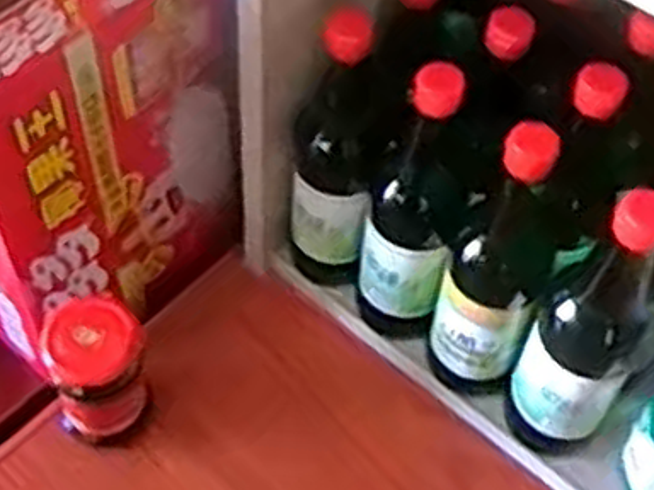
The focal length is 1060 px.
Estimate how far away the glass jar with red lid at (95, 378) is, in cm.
75.3
